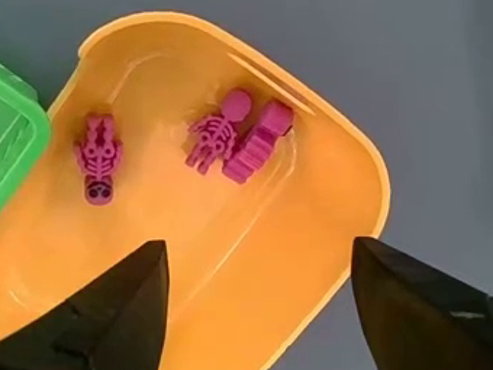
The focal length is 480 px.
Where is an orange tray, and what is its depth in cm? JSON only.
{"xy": [260, 234], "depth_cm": 19.8}
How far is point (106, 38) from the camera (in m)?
0.12
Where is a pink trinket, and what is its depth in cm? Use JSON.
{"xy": [97, 151], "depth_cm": 17.3}
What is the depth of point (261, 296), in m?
0.18
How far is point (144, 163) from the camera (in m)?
0.19
